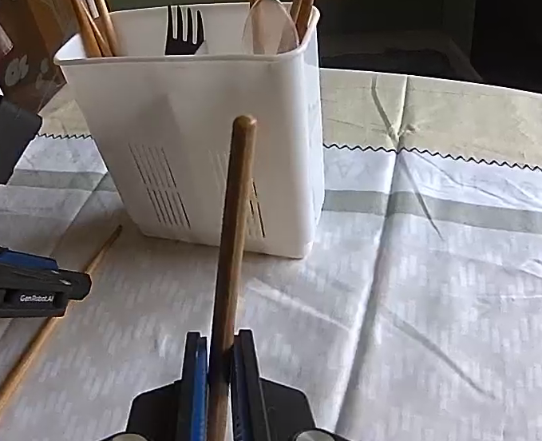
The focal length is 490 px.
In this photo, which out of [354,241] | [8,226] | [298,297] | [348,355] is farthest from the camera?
[8,226]

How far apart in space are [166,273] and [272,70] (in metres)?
0.176

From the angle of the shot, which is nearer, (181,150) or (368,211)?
(181,150)

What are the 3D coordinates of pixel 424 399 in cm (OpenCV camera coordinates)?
(9.0, 10.0, 25.9)

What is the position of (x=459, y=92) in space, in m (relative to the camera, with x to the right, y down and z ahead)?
(0.188, -0.125, 0.451)

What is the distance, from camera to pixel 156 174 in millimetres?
304

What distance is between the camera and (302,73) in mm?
230

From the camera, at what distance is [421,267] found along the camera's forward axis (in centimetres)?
32.0

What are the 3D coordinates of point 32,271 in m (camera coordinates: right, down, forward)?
(-0.120, 0.025, 0.227)

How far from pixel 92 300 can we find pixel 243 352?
24.9 cm

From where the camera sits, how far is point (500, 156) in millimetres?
384

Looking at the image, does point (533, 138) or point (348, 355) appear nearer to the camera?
point (348, 355)

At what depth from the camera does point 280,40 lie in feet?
0.746

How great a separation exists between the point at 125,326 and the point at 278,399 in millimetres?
239

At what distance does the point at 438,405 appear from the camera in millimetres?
255

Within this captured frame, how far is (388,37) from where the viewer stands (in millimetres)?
1845

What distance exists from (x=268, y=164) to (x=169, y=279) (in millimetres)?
119

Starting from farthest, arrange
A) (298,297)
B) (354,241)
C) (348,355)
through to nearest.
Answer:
(354,241), (298,297), (348,355)

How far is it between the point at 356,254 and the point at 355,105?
174 millimetres

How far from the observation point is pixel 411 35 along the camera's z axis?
72.44 inches

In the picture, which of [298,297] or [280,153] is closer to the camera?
[280,153]

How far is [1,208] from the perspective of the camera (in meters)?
0.410

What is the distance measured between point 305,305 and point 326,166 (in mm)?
131
